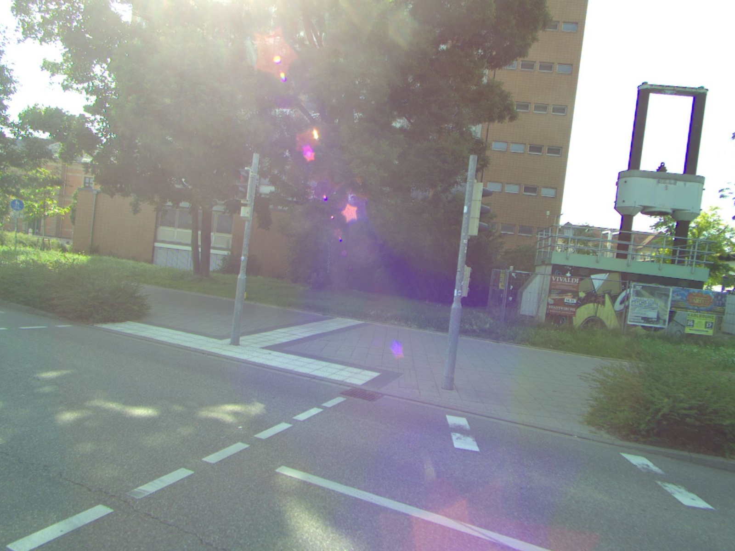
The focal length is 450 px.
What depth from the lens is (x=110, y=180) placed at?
18196mm

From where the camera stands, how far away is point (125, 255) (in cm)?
3194

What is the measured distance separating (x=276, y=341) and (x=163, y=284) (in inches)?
404

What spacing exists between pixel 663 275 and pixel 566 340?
5020 millimetres

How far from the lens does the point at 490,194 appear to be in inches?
281

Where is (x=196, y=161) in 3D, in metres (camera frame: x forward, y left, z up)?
(16.01, 6.07, 3.89)

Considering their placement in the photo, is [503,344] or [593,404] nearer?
[593,404]

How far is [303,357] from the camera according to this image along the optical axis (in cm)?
805

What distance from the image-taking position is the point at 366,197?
1518 cm

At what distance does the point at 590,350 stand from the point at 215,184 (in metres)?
12.2

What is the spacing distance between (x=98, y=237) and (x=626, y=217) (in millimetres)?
33150

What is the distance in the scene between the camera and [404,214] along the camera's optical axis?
1673 centimetres

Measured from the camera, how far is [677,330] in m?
14.8

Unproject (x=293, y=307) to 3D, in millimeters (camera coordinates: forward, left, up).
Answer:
(14812, 2436, -1013)

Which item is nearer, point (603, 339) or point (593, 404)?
point (593, 404)

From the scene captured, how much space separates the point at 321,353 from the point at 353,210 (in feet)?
24.0

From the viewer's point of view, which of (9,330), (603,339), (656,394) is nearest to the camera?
(656,394)

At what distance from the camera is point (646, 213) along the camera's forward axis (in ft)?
70.5

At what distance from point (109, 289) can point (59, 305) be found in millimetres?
962

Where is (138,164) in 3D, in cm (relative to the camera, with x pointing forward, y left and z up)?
(2007, 1025, 475)

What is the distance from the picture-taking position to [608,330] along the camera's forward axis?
14.0 metres

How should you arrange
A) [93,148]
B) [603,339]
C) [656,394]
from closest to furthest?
1. [656,394]
2. [603,339]
3. [93,148]

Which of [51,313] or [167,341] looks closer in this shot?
[167,341]
